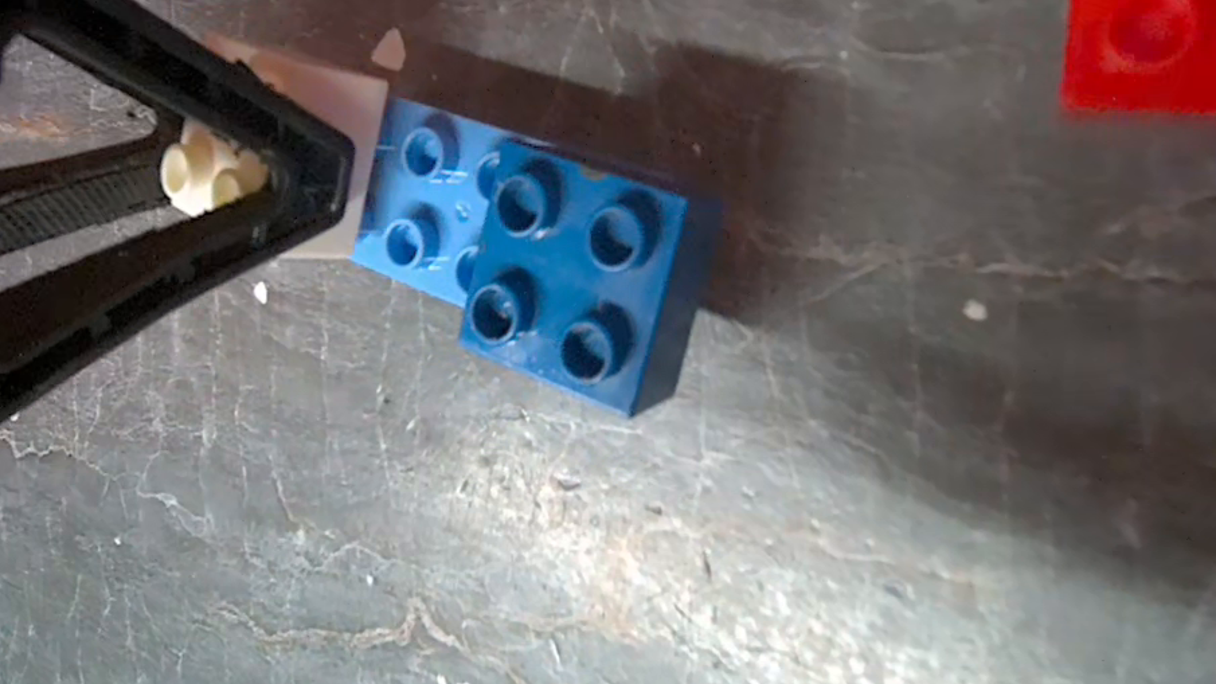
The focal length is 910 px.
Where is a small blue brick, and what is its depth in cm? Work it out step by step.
Pixel: (577, 284)
Edges: (549, 381), (614, 174)
Span in the image = √((614 - 549)² + (381 - 174)²) = 217 px
True span ≈ 3.0 cm
Distance from the camera = focal length · true span / span in the image = 910 · 3.0 / 217 = 12.6 cm
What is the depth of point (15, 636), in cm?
26.1
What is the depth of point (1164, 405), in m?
0.136
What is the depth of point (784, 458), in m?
0.162
